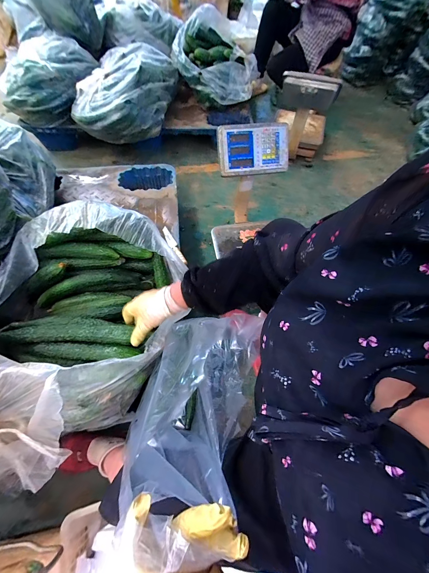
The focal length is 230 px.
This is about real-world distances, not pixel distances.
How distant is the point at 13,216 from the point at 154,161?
0.99 meters

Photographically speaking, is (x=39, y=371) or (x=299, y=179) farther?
(x=299, y=179)

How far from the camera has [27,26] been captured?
1.21m

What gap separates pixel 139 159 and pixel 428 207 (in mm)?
1536

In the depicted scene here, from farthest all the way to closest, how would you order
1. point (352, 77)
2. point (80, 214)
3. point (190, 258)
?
point (352, 77) → point (190, 258) → point (80, 214)

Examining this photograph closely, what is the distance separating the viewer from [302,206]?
118.6cm

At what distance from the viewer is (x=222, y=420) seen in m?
0.39

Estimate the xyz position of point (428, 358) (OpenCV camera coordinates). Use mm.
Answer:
(143, 48, 156)

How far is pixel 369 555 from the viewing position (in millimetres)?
155

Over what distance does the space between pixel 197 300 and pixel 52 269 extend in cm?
42.2

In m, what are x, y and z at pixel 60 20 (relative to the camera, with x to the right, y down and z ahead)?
(-0.755, -1.302, 1.133)

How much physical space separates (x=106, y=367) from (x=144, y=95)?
1.20m

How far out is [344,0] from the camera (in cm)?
141.2

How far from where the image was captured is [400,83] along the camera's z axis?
172.8 centimetres

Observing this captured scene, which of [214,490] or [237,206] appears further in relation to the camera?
[237,206]

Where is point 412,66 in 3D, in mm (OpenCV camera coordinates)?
(1482, -1642, 1722)

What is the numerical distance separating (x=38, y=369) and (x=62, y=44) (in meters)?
1.49

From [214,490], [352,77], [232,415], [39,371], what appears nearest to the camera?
[214,490]

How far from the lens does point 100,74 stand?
1.08 meters

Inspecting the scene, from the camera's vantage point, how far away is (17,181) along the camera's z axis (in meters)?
0.70

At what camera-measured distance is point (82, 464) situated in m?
0.63

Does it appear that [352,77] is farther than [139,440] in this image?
Yes

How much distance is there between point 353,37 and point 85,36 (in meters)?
1.95
